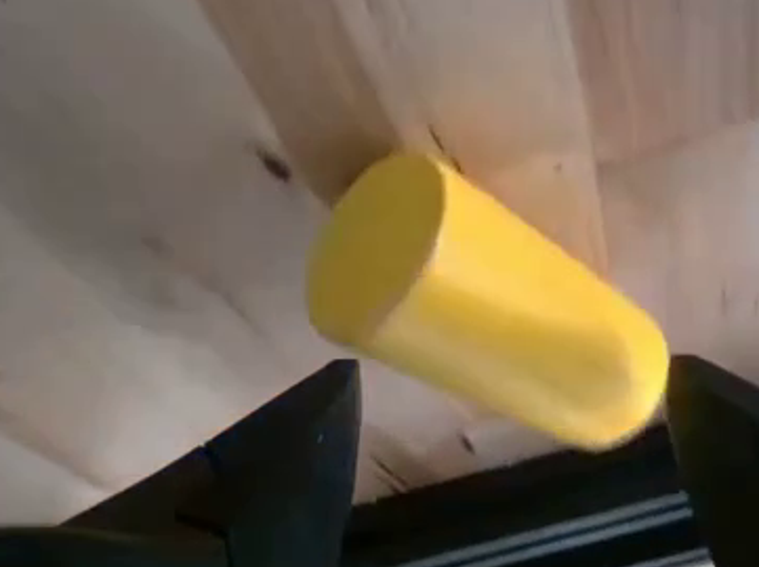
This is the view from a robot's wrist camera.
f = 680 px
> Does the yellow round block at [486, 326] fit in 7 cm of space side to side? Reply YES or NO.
YES
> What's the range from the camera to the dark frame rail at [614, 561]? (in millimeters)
Approximately 192 mm.
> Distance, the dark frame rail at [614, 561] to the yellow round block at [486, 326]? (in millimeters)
Straight line: 127 mm.
